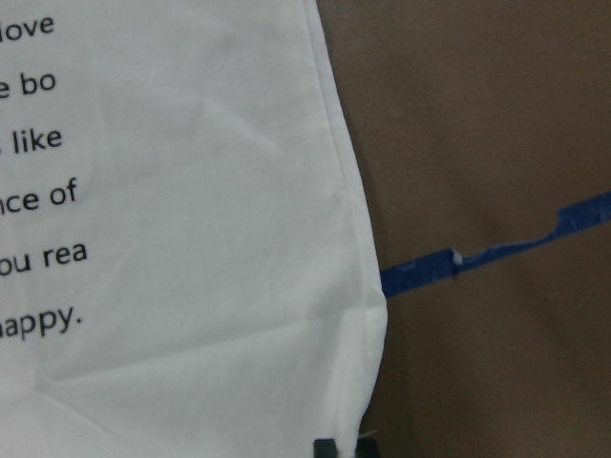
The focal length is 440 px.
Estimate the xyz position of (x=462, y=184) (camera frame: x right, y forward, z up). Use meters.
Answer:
(0.058, 0.165, 0.016)

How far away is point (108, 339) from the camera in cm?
16.1

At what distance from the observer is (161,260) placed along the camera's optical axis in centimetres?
16.4

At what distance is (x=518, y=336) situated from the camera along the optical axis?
0.521 feet

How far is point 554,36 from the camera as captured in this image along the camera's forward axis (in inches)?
6.67

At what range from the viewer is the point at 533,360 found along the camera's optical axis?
0.158m

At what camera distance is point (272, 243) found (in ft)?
0.538

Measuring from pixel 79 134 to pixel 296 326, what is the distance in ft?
0.365

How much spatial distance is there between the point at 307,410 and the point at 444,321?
0.192ft

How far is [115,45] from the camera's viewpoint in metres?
0.174

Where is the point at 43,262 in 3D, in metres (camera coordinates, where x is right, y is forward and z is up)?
(-0.099, 0.165, -0.013)

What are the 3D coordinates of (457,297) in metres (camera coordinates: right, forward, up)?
(0.055, 0.161, -0.025)

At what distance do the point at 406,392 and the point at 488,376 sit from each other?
30mm

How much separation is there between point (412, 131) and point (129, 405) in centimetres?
14.5

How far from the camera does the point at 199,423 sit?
0.157 m

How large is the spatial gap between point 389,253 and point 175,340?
3.34 inches

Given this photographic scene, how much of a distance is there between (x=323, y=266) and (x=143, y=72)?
0.337ft

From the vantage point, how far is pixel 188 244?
0.541ft
